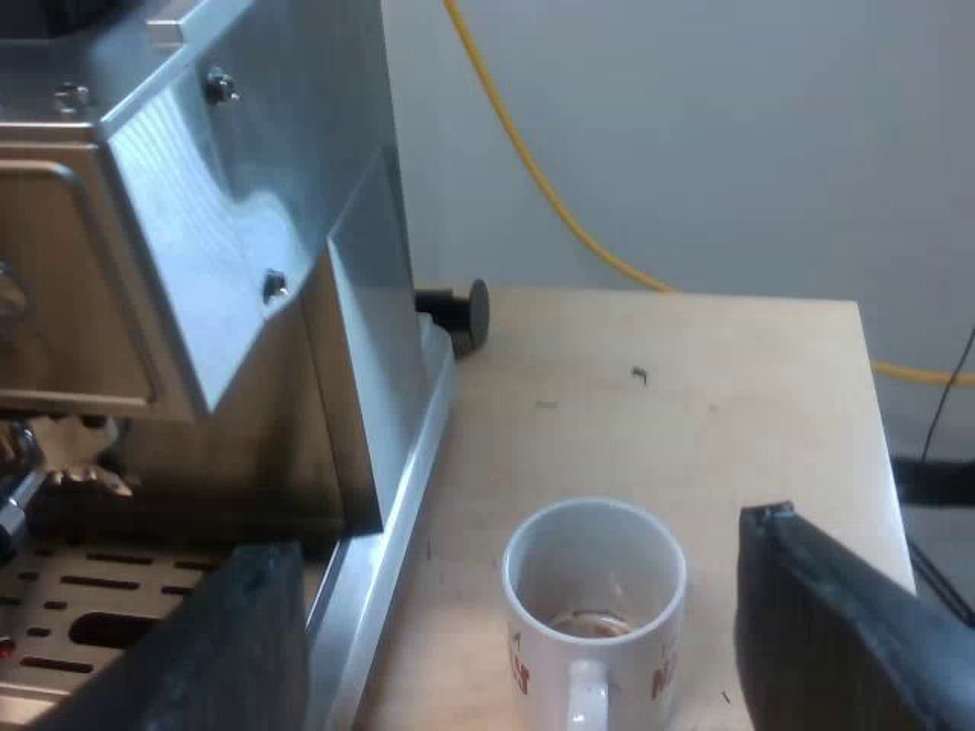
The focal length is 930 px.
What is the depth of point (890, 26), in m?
1.07
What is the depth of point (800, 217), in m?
1.23
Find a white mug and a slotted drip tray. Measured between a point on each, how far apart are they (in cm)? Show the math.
White mug: pixel (596, 526), depth ≈ 45.8 cm
Slotted drip tray: pixel (92, 602), depth ≈ 46.9 cm
Difference in the image plane ≈ 25.4 cm
Depth difference = 46.9 − 45.8 = 1.1 cm
Distance = √(difference in the image plane² + depth difference²) = √(25.4² + 1.1²) = 25.4 cm
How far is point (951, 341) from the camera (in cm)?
132.8
